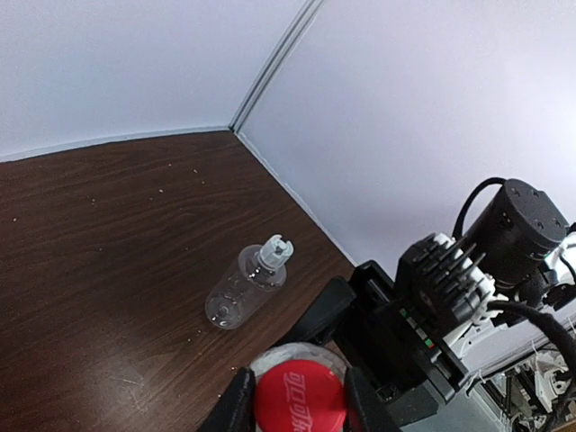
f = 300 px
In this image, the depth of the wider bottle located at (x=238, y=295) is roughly 14.9 in.
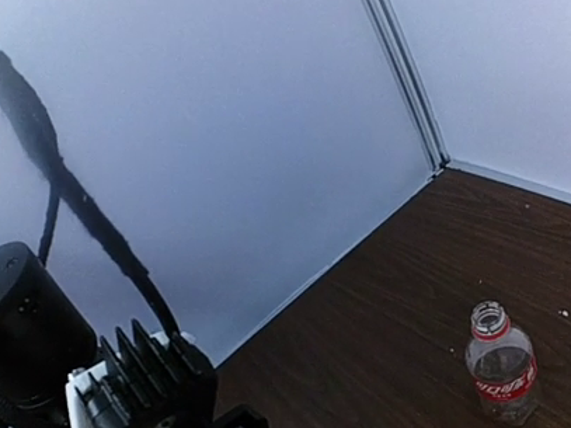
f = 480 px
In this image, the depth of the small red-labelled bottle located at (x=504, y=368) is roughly 15.2 in.
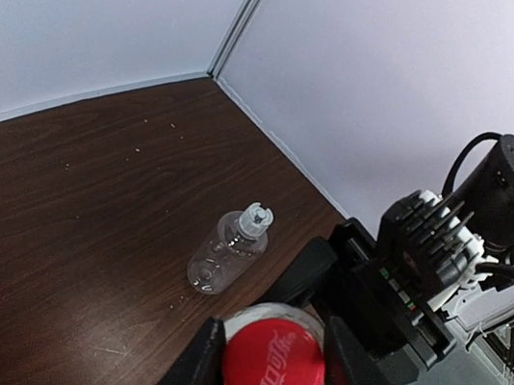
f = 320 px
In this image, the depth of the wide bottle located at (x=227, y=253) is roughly 14.9 in.
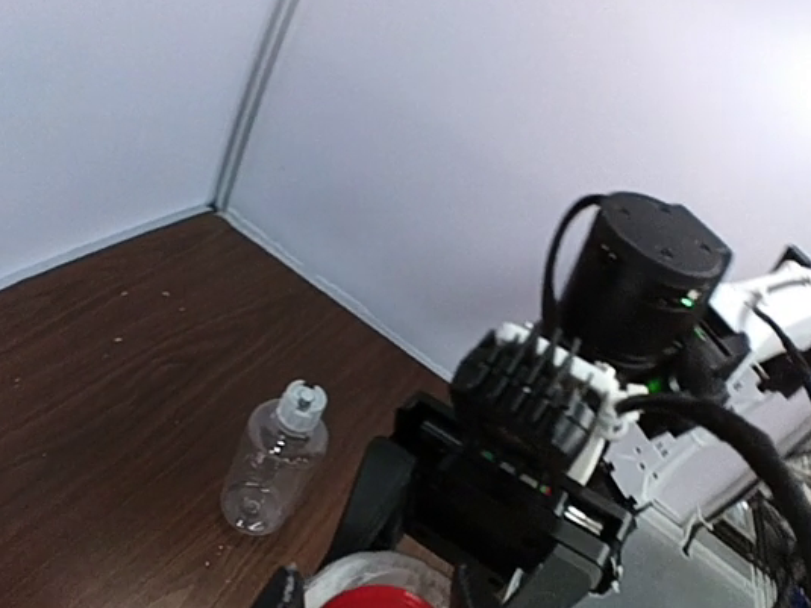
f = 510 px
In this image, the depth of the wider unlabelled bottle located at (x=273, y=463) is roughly 15.2 in.
